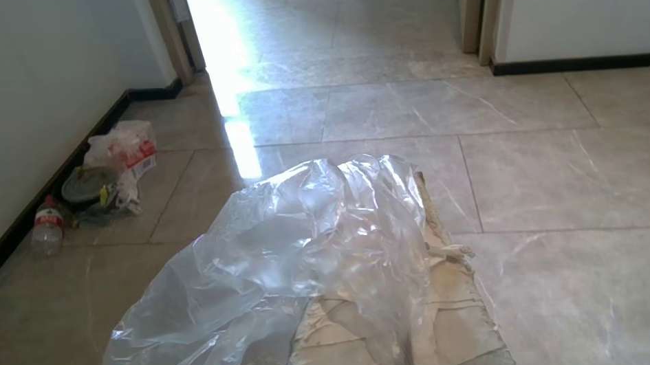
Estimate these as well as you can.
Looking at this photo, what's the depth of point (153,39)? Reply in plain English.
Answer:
About 1.62 meters from the camera.
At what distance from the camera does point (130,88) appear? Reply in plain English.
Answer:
The depth is 1.72 meters.
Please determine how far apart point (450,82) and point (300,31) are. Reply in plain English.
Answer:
I'd say 0.87 meters.
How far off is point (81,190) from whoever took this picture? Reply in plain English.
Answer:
Roughly 1.18 meters.
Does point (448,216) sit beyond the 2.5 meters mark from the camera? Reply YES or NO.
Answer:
NO
